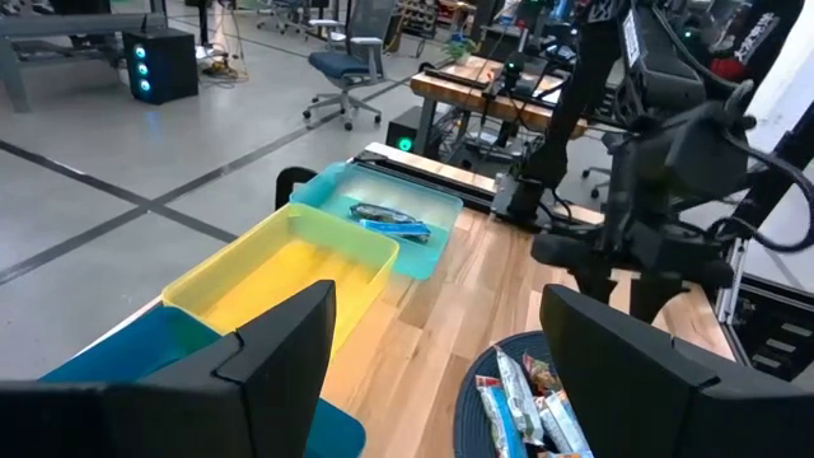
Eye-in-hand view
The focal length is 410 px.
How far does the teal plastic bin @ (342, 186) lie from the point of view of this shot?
Roughly 805 mm.
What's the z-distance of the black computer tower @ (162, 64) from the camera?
3083 mm from the camera.
